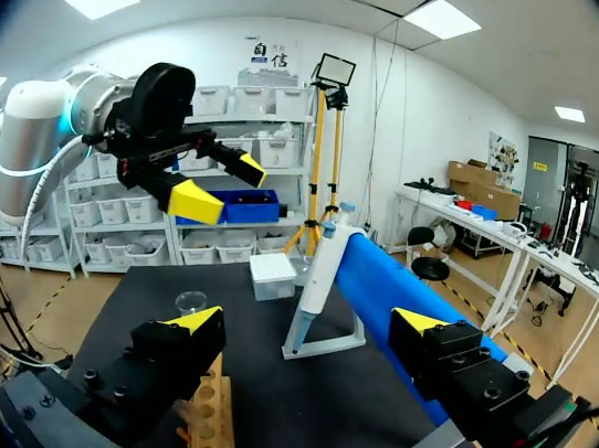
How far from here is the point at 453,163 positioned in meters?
2.507

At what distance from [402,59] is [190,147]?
3.100 metres

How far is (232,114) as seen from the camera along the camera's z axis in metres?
1.650

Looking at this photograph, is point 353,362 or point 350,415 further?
point 353,362

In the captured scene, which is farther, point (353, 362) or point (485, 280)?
point (485, 280)

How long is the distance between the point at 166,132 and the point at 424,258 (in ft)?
6.198

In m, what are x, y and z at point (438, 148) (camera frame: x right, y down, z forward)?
(1.863, -1.041, 2.638)

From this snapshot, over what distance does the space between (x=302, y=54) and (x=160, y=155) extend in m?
2.452

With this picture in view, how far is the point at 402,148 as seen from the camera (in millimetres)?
2528

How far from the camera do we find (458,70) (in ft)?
7.302

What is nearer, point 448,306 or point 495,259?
point 448,306

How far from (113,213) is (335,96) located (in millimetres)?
2178

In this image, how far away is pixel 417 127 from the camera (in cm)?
248.8

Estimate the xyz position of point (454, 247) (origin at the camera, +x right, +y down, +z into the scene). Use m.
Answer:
(2.185, 0.326, 2.754)

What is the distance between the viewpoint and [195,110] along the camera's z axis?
58.79 inches

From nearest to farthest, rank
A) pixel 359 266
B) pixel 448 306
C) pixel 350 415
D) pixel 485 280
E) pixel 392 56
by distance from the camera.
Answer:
pixel 448 306 < pixel 359 266 < pixel 350 415 < pixel 485 280 < pixel 392 56

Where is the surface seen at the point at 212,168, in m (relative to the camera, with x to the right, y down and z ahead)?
(-0.667, -0.429, 1.670)

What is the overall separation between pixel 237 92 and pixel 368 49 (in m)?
1.702

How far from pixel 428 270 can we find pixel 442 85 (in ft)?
8.696

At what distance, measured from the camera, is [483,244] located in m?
2.384

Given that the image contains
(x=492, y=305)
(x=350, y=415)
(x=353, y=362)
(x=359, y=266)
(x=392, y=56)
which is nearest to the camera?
(x=359, y=266)

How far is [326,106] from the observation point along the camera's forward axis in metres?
1.953

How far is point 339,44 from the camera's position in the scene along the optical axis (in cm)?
198.3
